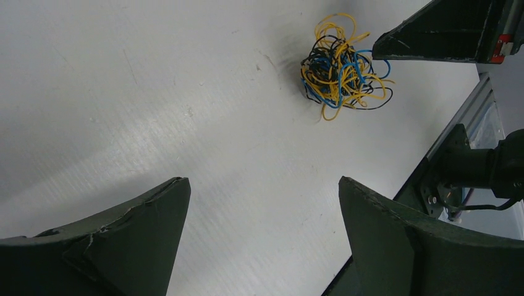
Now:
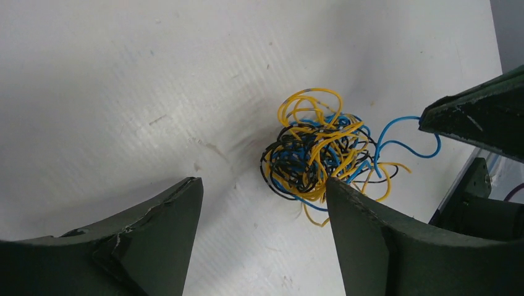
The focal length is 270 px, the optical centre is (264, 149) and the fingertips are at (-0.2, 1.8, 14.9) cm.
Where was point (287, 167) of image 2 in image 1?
[318, 66]
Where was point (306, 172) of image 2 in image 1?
[331, 68]
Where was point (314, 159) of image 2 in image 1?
[336, 58]
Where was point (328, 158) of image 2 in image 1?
[345, 58]
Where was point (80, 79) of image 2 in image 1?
out of view
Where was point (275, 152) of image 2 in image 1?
[311, 59]
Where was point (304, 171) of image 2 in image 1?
[330, 67]
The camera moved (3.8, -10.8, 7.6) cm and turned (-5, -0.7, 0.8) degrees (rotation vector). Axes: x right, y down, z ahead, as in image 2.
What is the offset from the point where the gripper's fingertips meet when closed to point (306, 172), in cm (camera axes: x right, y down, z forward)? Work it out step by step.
Match in image 1: (331, 68)
Lens distortion: small
Without the rotation = (331, 68) rotated by (5, 0.7, -0.8) degrees = (335, 40)
Parallax in y = 40 - 172 = -132 px
Pixels from centre = 40 - 149 = -109 px
Depth = (focal length · move down - pixels from centre · move ahead) / parallax = (270 · (-10.8) - (-109) · 7.6) / (-132) = (-2916 - (-828.4)) / (-132) = -2087.6 / (-132) = 15.8 cm
Right of the camera = (x - centre x) · depth / focal length = (306 - 264) · 15.8 / 270 = 2.5 cm
Down from the camera = (y - centre y) · depth / focal length = (172 - 149) · 15.8 / 270 = 1.3 cm
Offset = (right, down, depth) - fingertips = (2.5, 1.3, 15.8) - (-0.2, 1.8, 14.9) = (2.7, -0.5, 0.9) cm
If I closed now, would that point be between the fingertips? maybe
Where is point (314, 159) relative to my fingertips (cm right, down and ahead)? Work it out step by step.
Match in image 1: (336, 58)
Lens distortion: small
Without the rotation = (336, 58) rotated by (5, 0.7, -0.8) degrees = (341, 29)
Parallax in y = 29 - 159 = -130 px
Pixels from centre = 29 - 149 = -120 px
Depth = (focal length · move down - pixels from centre · move ahead) / parallax = (270 · (-10.8) - (-120) · 7.6) / (-130) = (-2916 - (-912)) / (-130) = -2004 / (-130) = 15.4 cm
Right of the camera = (x - centre x) · depth / focal length = (314 - 264) · 15.4 / 270 = 2.9 cm
Down from the camera = (y - centre y) · depth / focal length = (159 - 149) · 15.4 / 270 = 0.6 cm
Offset = (right, down, depth) - fingertips = (2.9, 0.6, 15.4) - (-0.2, 1.8, 14.9) = (3.1, -1.2, 0.5) cm
If I closed now, would that point be between the fingertips? maybe
